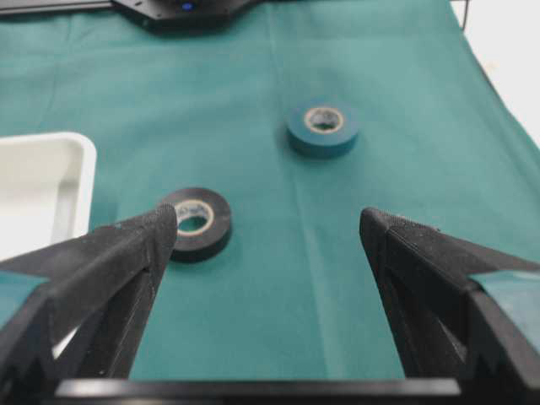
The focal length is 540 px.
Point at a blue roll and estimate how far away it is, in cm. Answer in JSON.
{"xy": [323, 126], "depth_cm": 53.0}
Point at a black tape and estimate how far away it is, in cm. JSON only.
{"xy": [201, 244], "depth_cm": 42.6}
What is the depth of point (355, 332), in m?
0.394
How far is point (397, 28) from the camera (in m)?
0.666
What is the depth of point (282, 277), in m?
0.426
